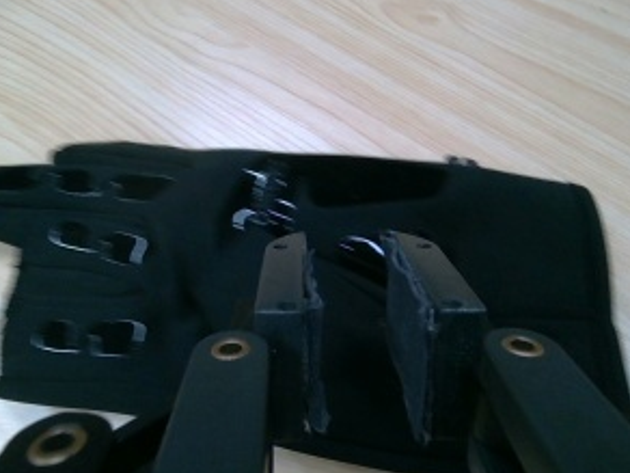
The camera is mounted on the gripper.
- From where this photo was taken, how far away is the surface at <48, 61>?
- 218 mm
- I'm trying to figure out if the surface at <419, 137> or the surface at <167, 219> is closer to the camera. Which?
- the surface at <167, 219>
- Camera-to-surface at <426, 132> range?
- 184 mm
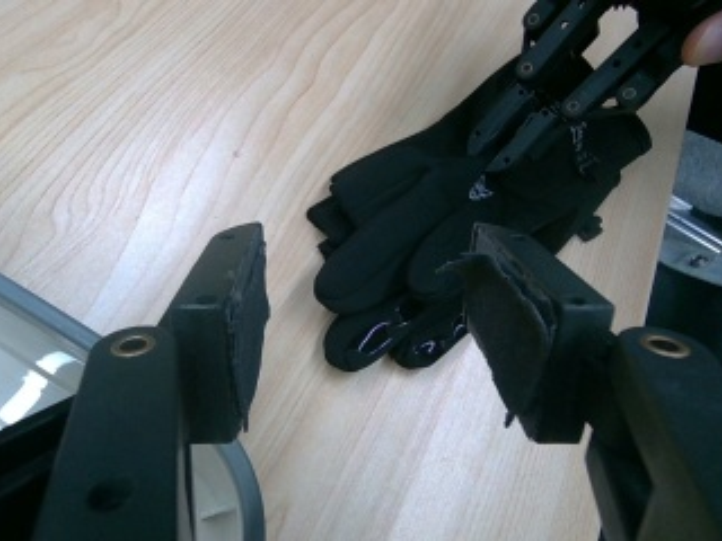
- From where this photo was taken, how far away is the surface at <145, 406>?
- 61 mm
- I'm trying to figure out if the surface at <687, 219> or the surface at <163, 185> is closer to the camera. Which?
- the surface at <163, 185>
- Camera-to-surface at <427, 213> range?
- 246 mm
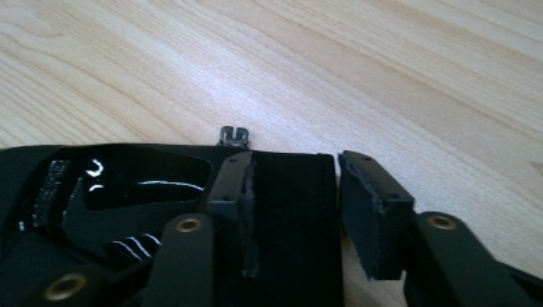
- From where this photo was taken, how far away is the surface at <337, 90>?
- 127 mm
- Camera-to-surface at <440, 157> range?
- 114 mm
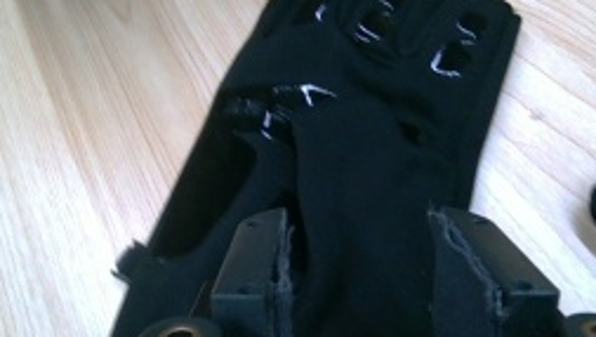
- From where this photo was taken, how far away is the surface at <528, 1>?
- 201 mm
- Camera-to-surface at <590, 130> range?
- 170 mm
